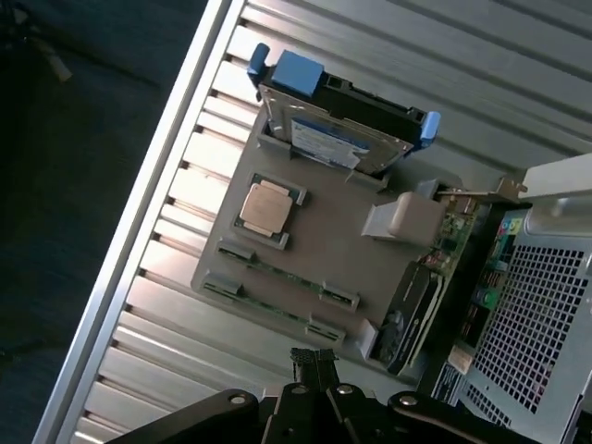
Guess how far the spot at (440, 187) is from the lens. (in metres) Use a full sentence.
From where the picture was taken, the spot at (440, 187) is about 0.333 m away.
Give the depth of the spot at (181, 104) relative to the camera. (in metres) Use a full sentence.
Measured from the camera, the spot at (181, 104) is 0.377 m away.
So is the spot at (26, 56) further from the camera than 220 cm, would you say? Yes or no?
No
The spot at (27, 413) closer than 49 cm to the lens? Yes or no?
No
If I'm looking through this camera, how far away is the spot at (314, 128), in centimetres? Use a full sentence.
From where the picture was taken, the spot at (314, 128) is about 25.6 cm away.
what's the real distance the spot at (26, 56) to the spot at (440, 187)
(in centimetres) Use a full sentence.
The spot at (26, 56) and the spot at (440, 187) sit about 151.6 cm from each other.
